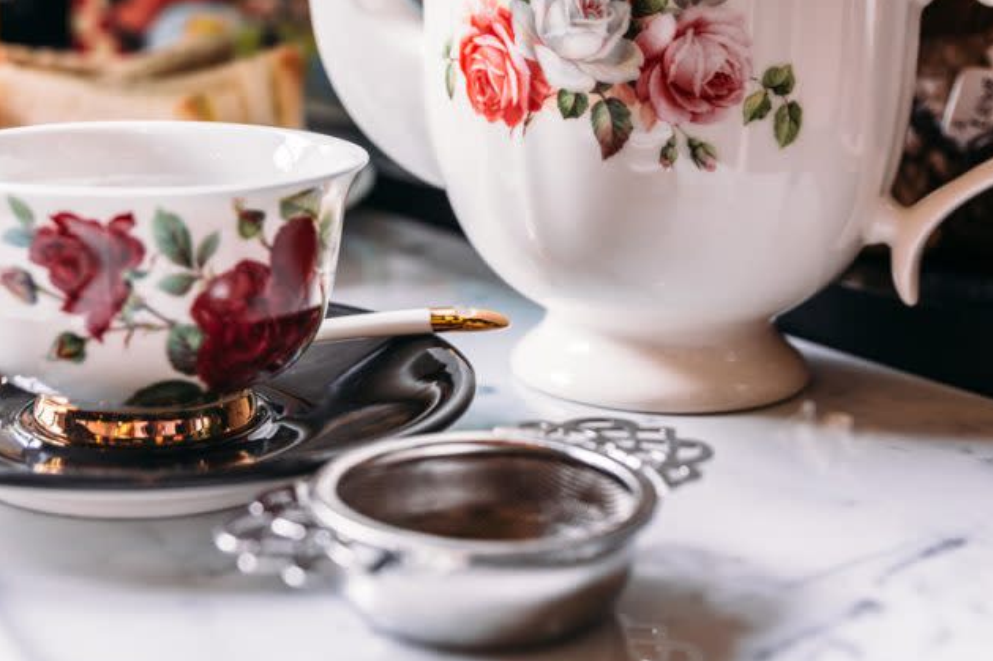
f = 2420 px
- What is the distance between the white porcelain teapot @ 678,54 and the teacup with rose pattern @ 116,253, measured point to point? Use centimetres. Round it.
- 14 centimeters
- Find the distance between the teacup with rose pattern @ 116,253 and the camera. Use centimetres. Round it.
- 53 centimeters
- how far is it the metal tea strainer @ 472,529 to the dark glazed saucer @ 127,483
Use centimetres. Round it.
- 7 centimeters
